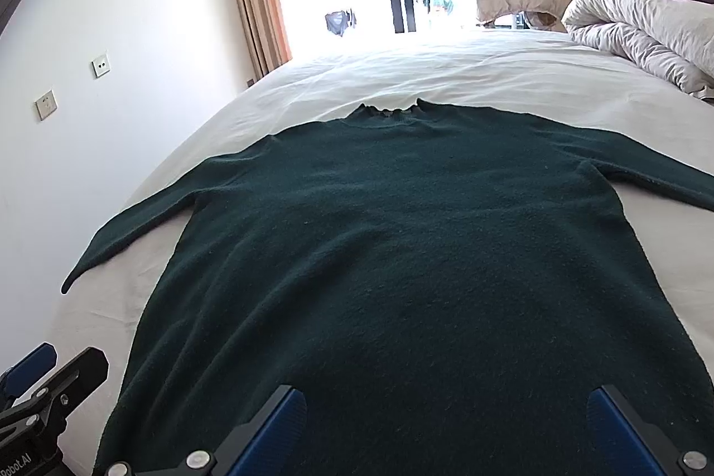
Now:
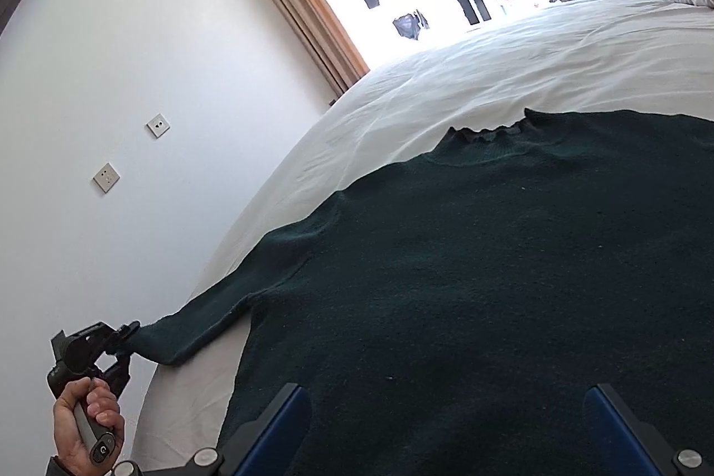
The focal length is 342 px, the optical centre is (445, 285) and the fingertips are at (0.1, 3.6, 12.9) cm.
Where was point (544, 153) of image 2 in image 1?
[423, 125]
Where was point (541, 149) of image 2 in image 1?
[422, 123]
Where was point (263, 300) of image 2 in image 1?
[207, 193]
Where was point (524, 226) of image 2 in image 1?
[402, 160]
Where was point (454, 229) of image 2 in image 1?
[354, 159]
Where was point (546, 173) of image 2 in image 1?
[422, 136]
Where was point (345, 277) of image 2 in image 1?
[274, 181]
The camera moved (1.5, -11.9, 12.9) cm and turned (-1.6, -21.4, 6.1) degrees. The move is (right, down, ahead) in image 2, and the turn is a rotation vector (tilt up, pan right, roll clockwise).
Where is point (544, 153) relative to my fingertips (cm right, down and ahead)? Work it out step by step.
Match in image 1: (423, 125)
Lens distortion: too large to triangulate
Depth by eye ≈ 29.3 cm
Right of the camera ≈ 9.2 cm
Down from the camera ≈ -12.3 cm
From the fingertips = (right, down, depth) - fingertips = (9.2, -12.3, 29.3) - (0.1, 3.6, 12.9) = (9.1, -15.9, 16.4) cm
Between the fingers? no
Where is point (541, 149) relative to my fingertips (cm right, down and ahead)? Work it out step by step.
Match in image 1: (422, 123)
Lens distortion: too large to triangulate
Depth by eye ≈ 29.8 cm
Right of the camera ≈ 9.2 cm
Down from the camera ≈ -12.9 cm
From the fingertips = (right, down, depth) - fingertips = (9.2, -12.9, 29.8) - (0.1, 3.6, 12.9) = (9.1, -16.5, 16.9) cm
Between the fingers? no
